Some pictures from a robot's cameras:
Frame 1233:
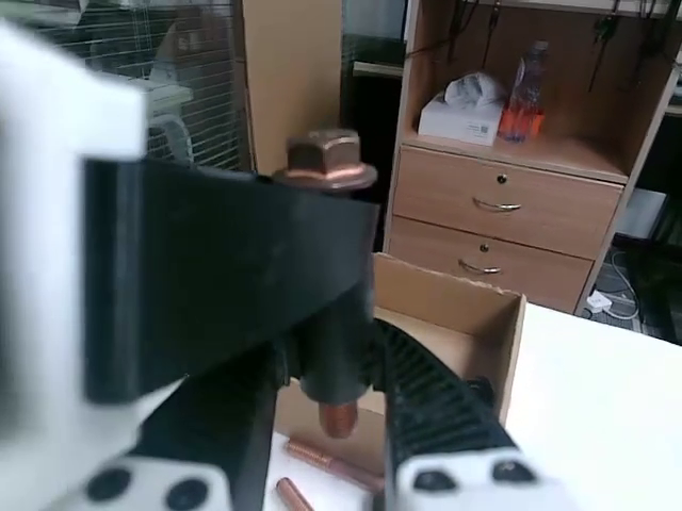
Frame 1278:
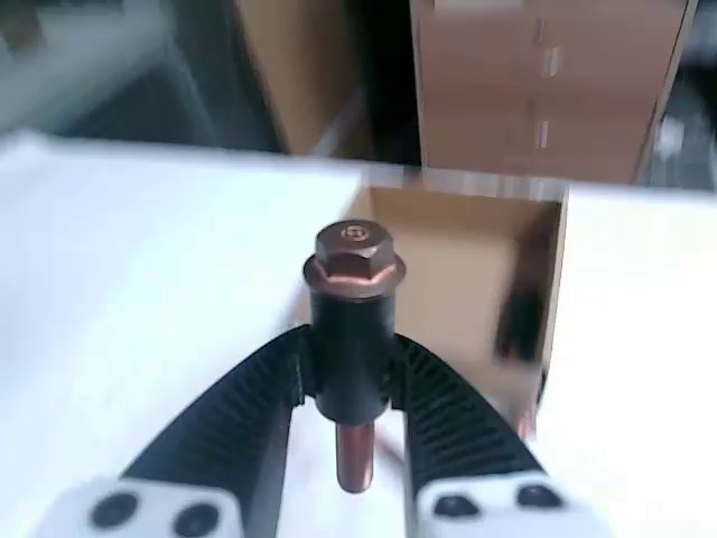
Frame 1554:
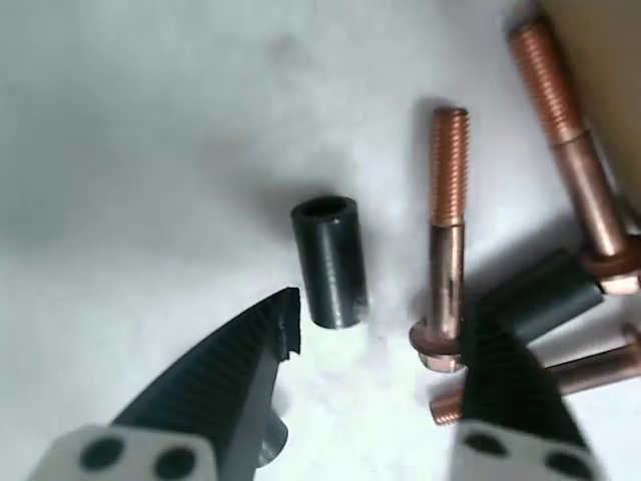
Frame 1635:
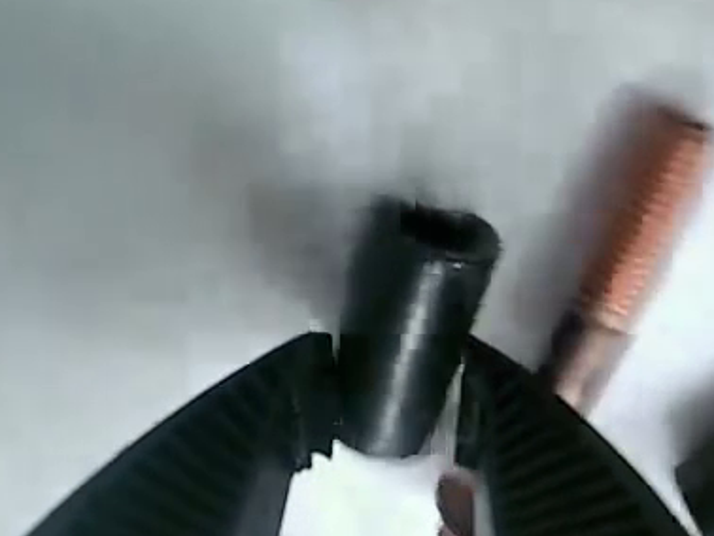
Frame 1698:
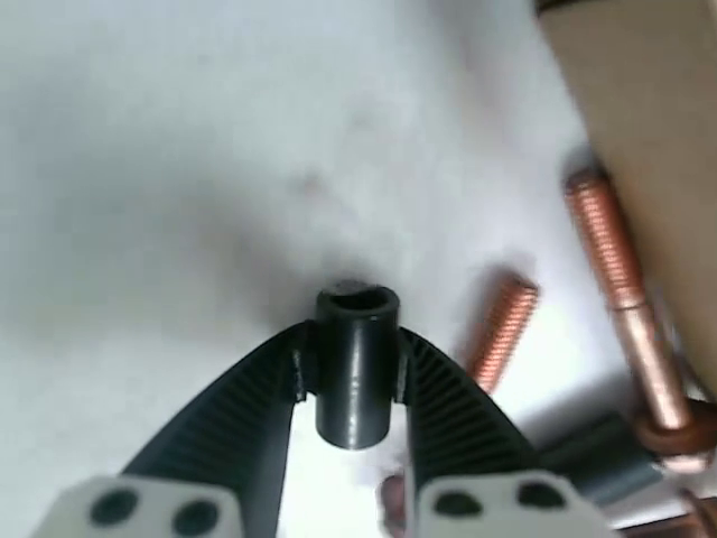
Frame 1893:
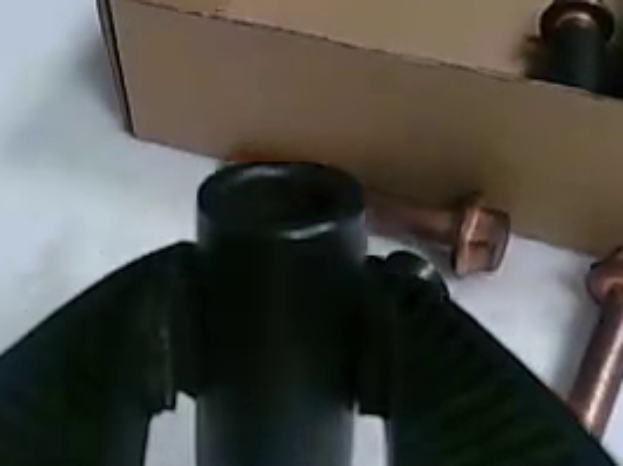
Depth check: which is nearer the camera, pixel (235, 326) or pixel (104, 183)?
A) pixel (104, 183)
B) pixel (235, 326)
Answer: B) pixel (235, 326)
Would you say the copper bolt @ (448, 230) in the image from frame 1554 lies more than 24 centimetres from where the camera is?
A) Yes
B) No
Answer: B) No
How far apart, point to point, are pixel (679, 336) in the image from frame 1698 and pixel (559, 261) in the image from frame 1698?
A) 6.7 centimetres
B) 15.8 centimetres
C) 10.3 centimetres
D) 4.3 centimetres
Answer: D) 4.3 centimetres
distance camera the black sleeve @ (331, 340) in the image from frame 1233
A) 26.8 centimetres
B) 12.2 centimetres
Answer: B) 12.2 centimetres
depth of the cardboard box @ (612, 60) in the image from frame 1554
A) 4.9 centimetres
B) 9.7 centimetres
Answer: B) 9.7 centimetres
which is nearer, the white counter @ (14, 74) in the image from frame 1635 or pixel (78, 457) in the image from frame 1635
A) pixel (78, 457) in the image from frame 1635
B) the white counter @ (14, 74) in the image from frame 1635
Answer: B) the white counter @ (14, 74) in the image from frame 1635
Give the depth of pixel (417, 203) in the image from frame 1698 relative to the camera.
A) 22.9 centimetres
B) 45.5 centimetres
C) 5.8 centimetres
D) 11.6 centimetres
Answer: D) 11.6 centimetres
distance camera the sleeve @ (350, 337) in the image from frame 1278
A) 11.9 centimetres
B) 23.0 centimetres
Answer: A) 11.9 centimetres
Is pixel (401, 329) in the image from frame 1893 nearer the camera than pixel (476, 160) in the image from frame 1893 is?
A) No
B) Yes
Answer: B) Yes
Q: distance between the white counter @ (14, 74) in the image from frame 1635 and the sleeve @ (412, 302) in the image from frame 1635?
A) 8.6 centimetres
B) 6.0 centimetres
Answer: B) 6.0 centimetres
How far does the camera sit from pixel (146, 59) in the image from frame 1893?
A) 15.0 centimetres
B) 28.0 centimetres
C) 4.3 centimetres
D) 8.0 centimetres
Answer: B) 28.0 centimetres
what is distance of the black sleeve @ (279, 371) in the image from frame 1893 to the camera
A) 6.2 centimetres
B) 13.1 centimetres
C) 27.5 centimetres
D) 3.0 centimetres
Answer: B) 13.1 centimetres
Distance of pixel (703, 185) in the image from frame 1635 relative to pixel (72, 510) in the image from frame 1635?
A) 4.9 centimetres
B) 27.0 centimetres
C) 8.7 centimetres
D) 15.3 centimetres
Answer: C) 8.7 centimetres
